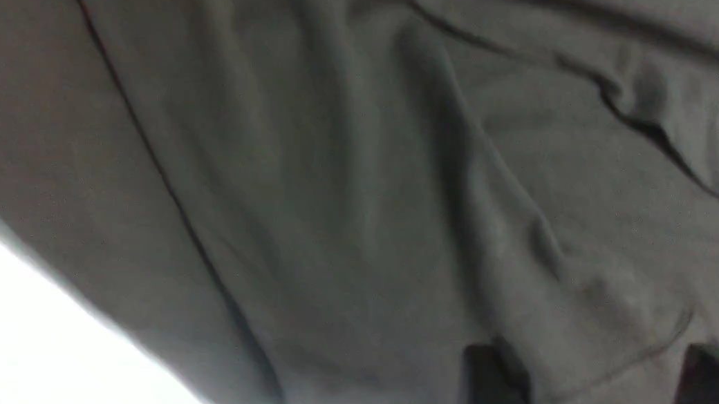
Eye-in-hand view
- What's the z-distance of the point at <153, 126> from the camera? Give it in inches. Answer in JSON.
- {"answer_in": 11.2}
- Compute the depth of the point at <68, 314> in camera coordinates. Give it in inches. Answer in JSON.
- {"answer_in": 11.1}
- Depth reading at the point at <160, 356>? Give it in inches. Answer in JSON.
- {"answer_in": 11.2}
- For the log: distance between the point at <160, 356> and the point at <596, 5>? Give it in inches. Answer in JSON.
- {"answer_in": 11.2}
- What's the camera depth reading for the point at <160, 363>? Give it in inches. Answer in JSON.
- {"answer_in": 11.3}
